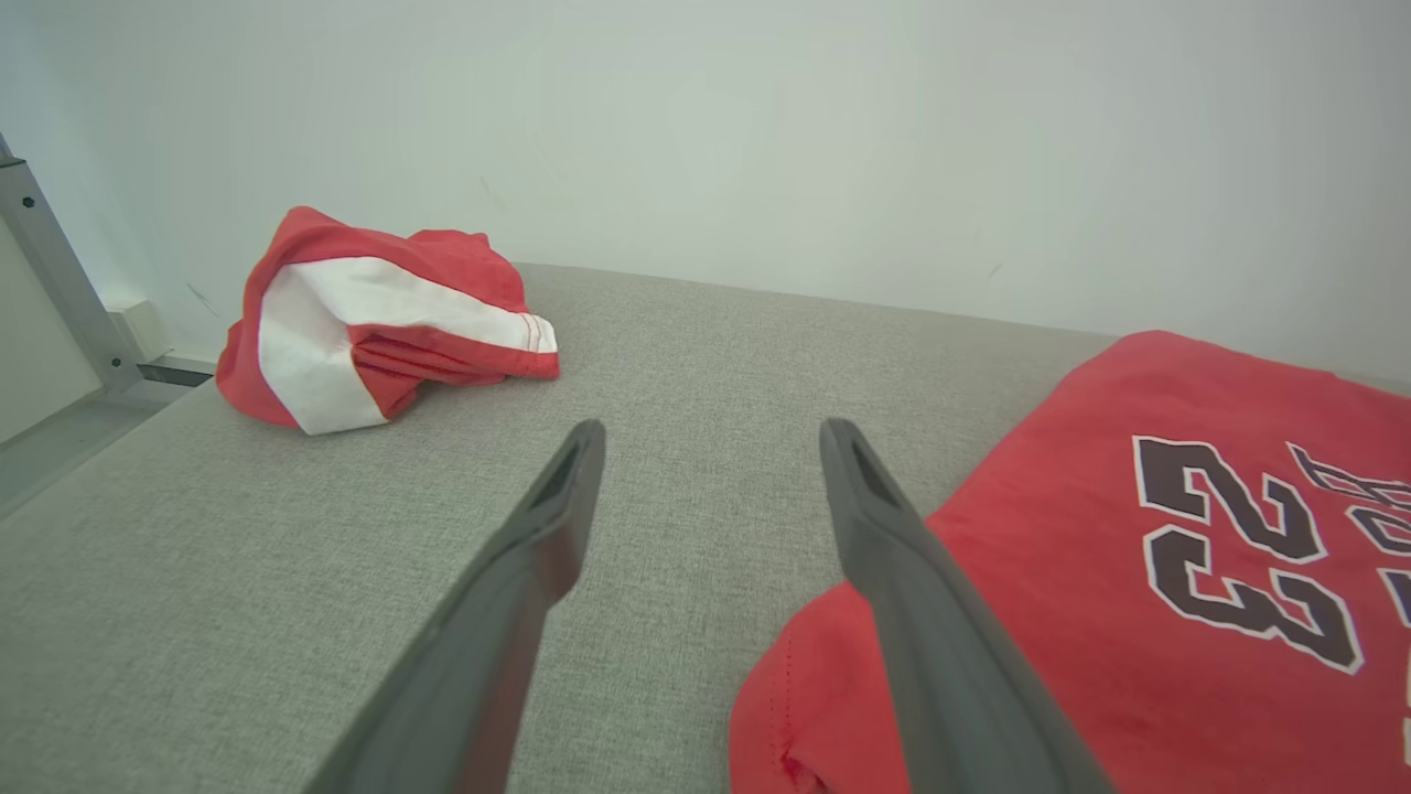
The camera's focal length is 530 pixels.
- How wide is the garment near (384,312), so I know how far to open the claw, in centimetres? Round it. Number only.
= 10
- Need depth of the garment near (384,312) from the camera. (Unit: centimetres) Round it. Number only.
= 24
